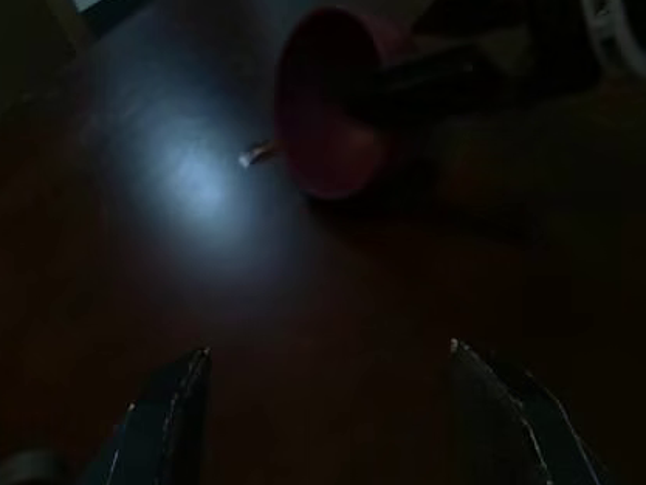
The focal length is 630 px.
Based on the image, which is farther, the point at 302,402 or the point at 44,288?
the point at 44,288

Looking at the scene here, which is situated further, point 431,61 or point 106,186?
point 106,186

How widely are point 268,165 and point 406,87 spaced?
10.4 centimetres

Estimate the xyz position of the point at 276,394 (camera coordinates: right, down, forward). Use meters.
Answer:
(-0.019, 0.060, 0.247)

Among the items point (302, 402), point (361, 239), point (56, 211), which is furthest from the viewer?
point (56, 211)

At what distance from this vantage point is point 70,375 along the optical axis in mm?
281

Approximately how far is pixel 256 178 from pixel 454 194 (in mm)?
110

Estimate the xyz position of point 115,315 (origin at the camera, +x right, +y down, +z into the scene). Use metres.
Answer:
(-0.102, 0.036, 0.303)

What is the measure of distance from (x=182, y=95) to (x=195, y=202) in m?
0.12

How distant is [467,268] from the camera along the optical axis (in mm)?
269

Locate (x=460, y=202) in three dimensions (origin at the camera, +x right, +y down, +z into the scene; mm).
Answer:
(63, -18, 296)

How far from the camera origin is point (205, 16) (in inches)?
20.03

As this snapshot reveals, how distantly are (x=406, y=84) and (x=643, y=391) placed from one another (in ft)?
0.49

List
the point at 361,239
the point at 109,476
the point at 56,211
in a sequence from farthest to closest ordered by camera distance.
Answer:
1. the point at 56,211
2. the point at 361,239
3. the point at 109,476

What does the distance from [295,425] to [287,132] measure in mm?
168

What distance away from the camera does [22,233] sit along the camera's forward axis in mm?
374

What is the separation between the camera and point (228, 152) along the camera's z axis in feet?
1.23

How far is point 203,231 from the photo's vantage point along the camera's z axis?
0.33 meters

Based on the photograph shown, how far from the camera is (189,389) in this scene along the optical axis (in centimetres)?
8.7

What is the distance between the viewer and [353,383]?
24.3 centimetres

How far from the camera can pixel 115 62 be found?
49.8 cm

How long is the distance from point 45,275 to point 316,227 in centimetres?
15.5

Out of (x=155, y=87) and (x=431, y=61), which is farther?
(x=155, y=87)
